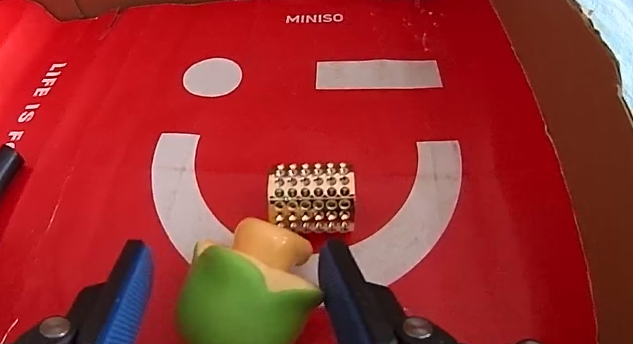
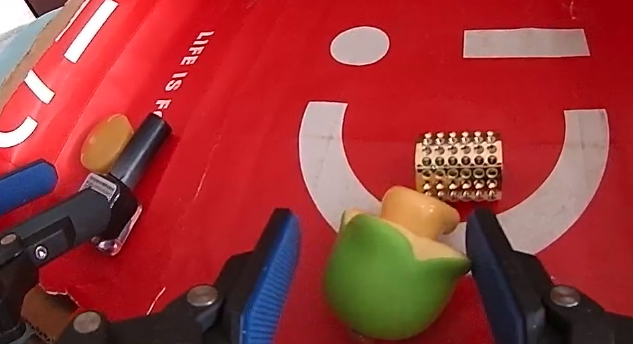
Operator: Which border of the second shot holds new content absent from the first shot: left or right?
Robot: left
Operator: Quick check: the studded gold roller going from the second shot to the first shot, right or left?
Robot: left
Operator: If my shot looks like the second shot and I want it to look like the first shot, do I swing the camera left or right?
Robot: right
